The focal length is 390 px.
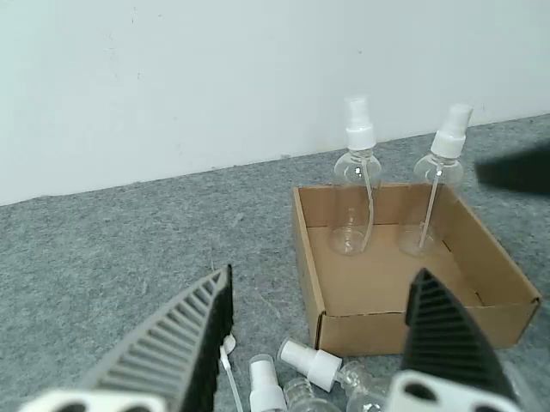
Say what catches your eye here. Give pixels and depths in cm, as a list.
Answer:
- white wall (173,77): 43.5 cm

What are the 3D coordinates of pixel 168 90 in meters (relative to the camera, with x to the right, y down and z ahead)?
(-0.120, -0.132, 0.440)

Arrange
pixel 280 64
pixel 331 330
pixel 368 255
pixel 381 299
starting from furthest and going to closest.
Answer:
pixel 280 64
pixel 368 255
pixel 381 299
pixel 331 330

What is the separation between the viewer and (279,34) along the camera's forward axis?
447 millimetres

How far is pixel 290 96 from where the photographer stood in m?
0.494

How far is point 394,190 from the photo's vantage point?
0.386 m

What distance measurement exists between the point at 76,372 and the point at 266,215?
0.229 m

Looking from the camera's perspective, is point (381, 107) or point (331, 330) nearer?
point (331, 330)

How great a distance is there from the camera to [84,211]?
43.5 cm

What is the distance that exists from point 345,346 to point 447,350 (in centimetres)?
19.7

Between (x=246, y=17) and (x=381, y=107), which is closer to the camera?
(x=246, y=17)

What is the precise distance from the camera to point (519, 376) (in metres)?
0.274

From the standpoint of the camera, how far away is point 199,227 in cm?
41.1

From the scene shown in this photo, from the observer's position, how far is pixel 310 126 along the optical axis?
20.77 inches

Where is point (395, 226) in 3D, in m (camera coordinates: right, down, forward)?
(0.128, 0.020, 0.409)

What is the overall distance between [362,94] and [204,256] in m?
0.313

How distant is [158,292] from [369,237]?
209mm

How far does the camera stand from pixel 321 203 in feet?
1.275
